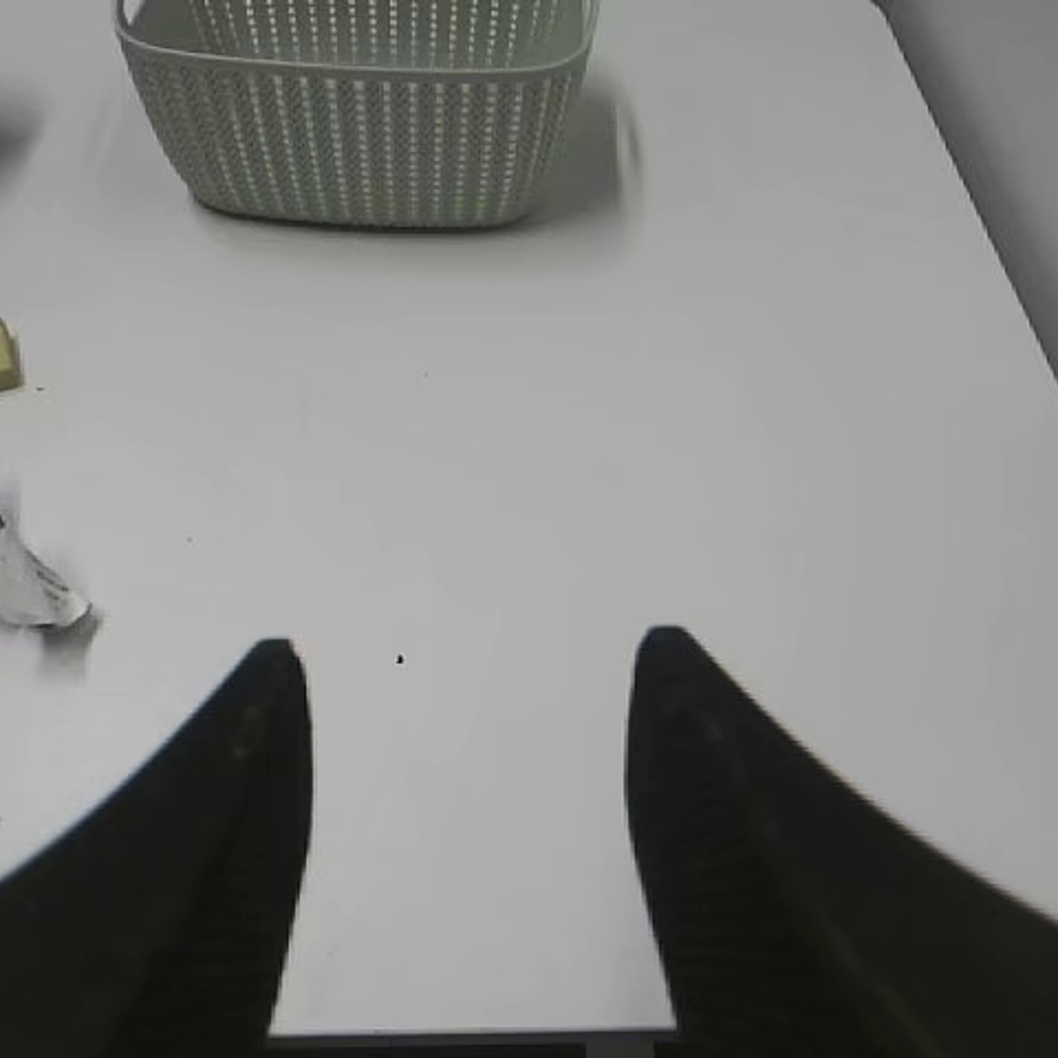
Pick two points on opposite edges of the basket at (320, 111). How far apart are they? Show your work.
Physical span ≈ 18.2 cm
Edge pixels: (148, 114), (569, 114)
Span in the image = 569 - 148 = 421 px
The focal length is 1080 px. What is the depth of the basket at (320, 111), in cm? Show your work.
Distance = focal length * physical span / span in the image = 1080 * 18.2 / 421 = 46.7 cm
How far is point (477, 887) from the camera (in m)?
0.327
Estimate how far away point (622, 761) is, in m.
0.352
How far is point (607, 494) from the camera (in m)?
0.418
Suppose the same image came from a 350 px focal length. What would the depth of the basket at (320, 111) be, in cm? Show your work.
Distance = focal length * physical span / span in the image = 350 * 18.2 / 421 = 15.1 cm
